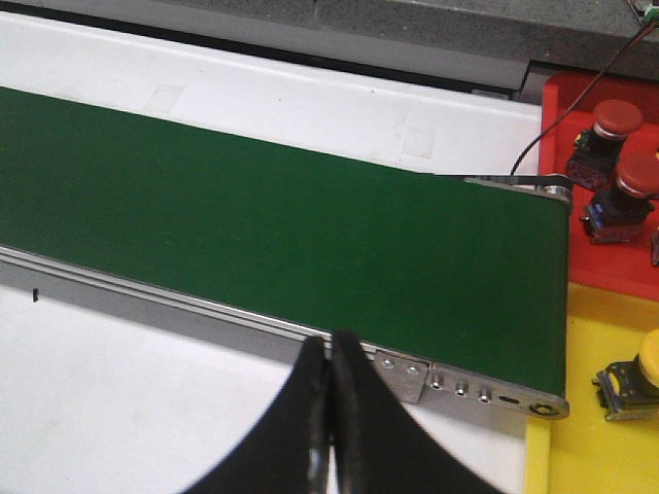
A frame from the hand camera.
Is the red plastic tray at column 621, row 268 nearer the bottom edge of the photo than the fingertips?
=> No.
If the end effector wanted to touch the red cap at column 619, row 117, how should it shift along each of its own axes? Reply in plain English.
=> Looks like 230 mm right, 15 mm up and 322 mm forward.
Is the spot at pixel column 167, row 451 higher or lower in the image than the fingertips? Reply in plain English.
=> The spot at pixel column 167, row 451 is lower in the image.
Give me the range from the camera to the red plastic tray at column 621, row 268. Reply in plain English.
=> Somewhere near 416 mm.
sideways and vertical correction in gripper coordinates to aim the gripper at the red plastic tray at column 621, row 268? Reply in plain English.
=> The in-plane displacement from the gripper axis to the red plastic tray at column 621, row 268 amounts to 235 mm right and 100 mm down.
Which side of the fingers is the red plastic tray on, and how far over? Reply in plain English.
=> 235 mm right.
